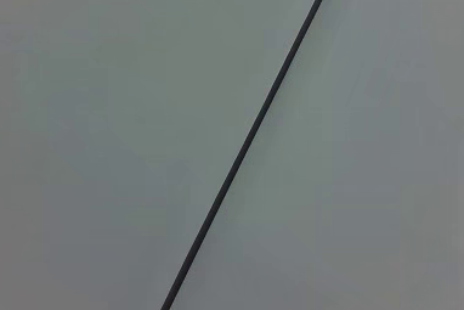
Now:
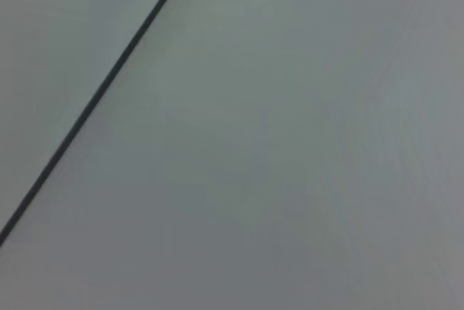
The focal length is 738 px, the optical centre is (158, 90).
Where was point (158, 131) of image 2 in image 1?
[261, 282]
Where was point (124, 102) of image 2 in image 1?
[224, 255]
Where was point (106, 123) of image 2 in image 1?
[208, 278]
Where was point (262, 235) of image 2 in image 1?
out of view
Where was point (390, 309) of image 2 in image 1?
out of view
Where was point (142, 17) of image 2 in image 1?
[231, 166]
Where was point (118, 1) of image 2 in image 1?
[206, 153]
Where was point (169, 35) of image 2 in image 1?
[259, 182]
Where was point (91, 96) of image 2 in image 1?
[191, 252]
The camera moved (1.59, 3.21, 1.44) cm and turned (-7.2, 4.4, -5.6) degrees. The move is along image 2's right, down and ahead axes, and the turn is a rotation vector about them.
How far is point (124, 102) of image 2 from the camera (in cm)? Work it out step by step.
Same point in image 1: (224, 255)
Lens distortion: small
With the camera's turn undone = (224, 255) rotated by (7.2, -4.4, 5.6) degrees = (155, 162)
Disparity in y = 162 - 102 = 60 px
Pixels from centre = 162 - 90 = 72 px
Depth = (focal length * move down - pixels from centre * move ahead) / disparity = (738 * 3.21 - 72 * 1.44) / 60 = (2368.98 - 103.68) / 60 = 2265.3 / 60 = 37.8 cm
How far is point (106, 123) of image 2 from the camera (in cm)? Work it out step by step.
Same point in image 1: (208, 278)
Lens distortion: small
With the camera's turn undone = (208, 278) rotated by (7.2, -4.4, 5.6) degrees = (137, 183)
Disparity in y = 183 - 123 = 60 px
Pixels from centre = 183 - 90 = 93 px
Depth = (focal length * move down - pixels from centre * move ahead) / disparity = (738 * 3.21 - 93 * 1.44) / 60 = (2368.98 - 133.92) / 60 = 2235.06 / 60 = 37.3 cm
